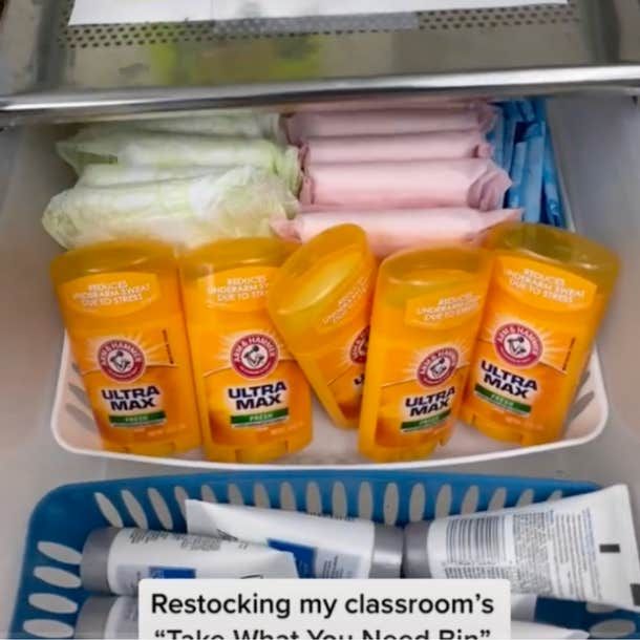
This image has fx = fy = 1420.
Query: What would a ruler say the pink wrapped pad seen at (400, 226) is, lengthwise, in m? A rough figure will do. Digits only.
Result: 0.11
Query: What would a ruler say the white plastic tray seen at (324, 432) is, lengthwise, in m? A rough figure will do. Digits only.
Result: 0.25
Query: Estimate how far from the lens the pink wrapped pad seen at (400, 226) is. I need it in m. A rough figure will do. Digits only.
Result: 0.63
